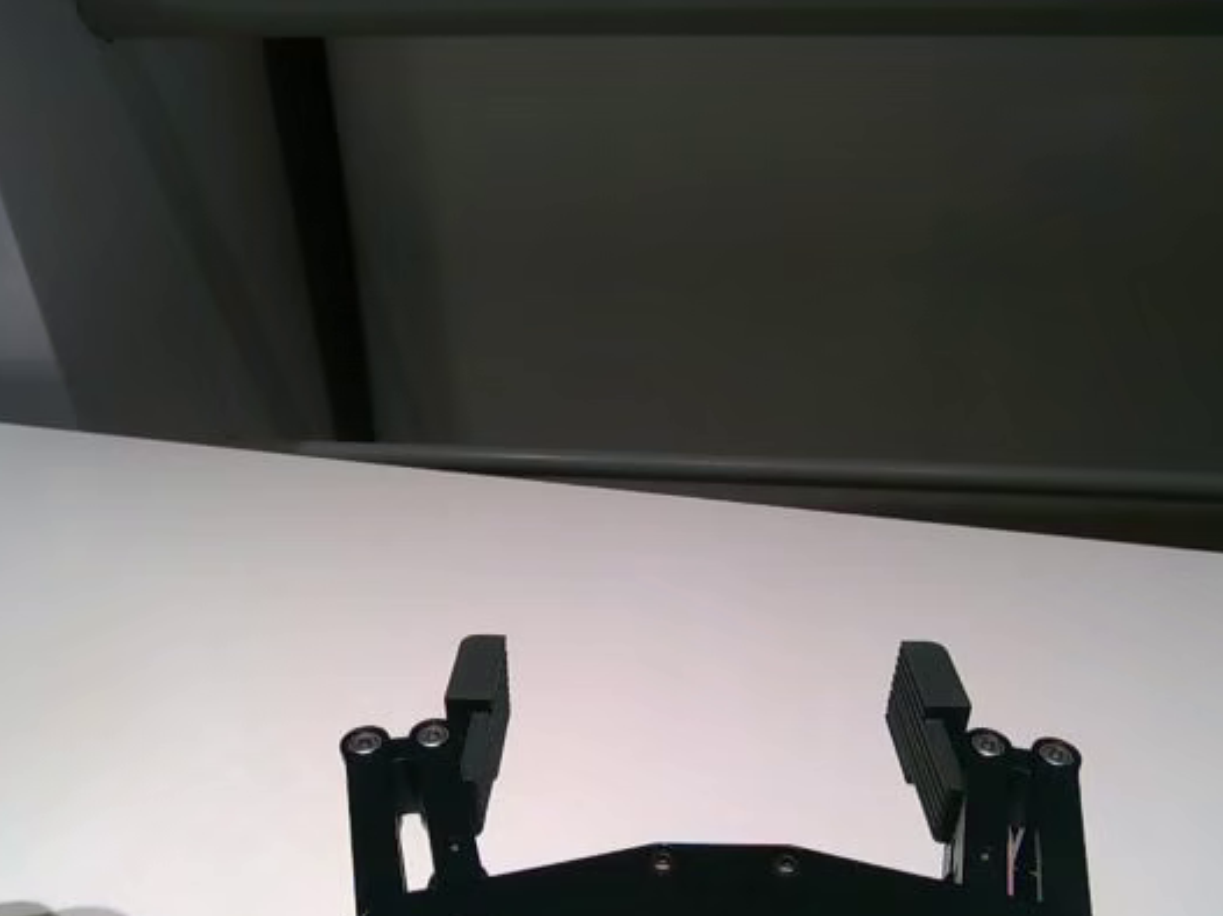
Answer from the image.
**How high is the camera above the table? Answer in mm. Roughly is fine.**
214

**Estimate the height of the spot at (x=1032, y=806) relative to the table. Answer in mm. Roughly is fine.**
112

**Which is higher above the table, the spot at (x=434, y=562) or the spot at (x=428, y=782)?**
spot at (x=428, y=782)

